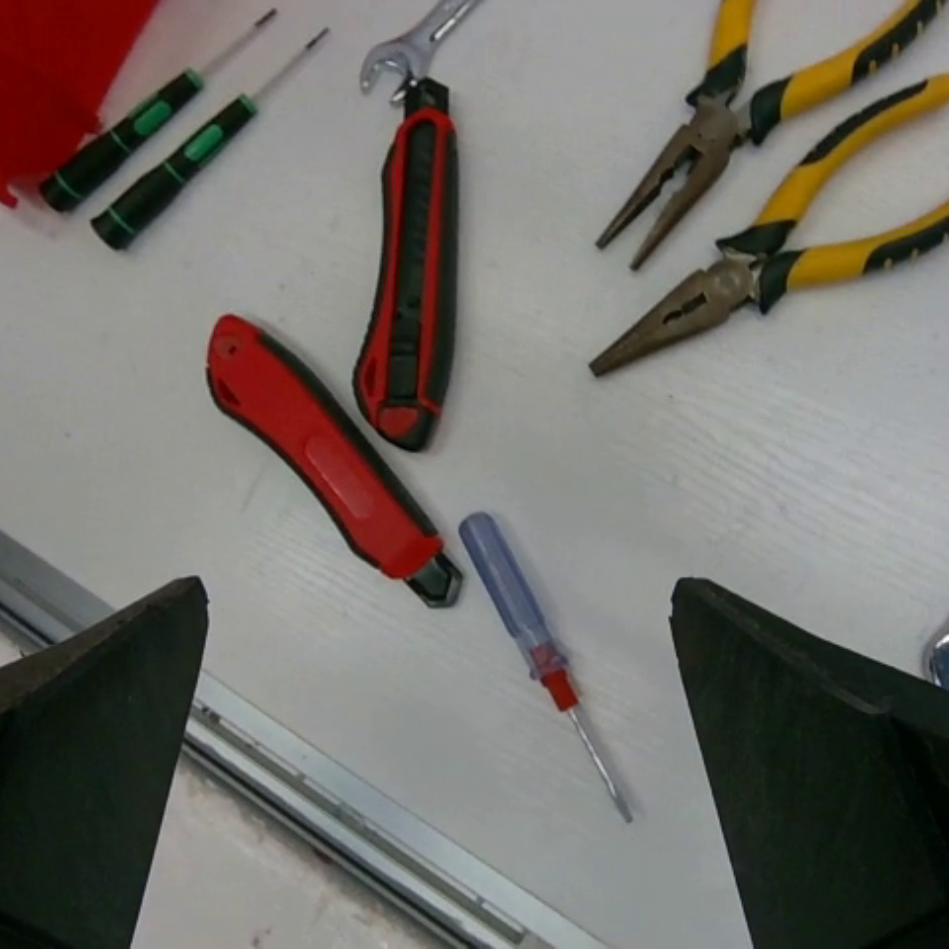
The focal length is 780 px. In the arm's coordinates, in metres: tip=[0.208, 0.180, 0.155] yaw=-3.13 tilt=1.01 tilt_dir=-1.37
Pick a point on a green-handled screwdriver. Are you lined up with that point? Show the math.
Green-handled screwdriver: pixel (151, 196)
Going straight down, the gripper lands at: (563, 593)
Gap right in the image ~ -0.188 m
Gap up in the image ~ 0.189 m
Image right, in the arm's axes = (cos(yaw), sin(yaw)) = (cos(-3.13), sin(-3.13)) = (-1.000, -0.012)
Image up, in the arm's axes = (-sin(yaw), cos(yaw)) = (0.012, -1.000)
Move = gap right * image right + gap up * image up = -0.188 * (-1.000, -0.012) + 0.189 * (0.012, -1.000) = (0.190, -0.187) m
Target = tip + move = (0.208, 0.180) + (0.190, -0.187) = (0.398, -0.007) m
Length of the move = sqrt(0.190**2 + (-0.187)**2) = 0.267 m
Lined up (within 0.02 m)? 0.267 >= 0.02, so no
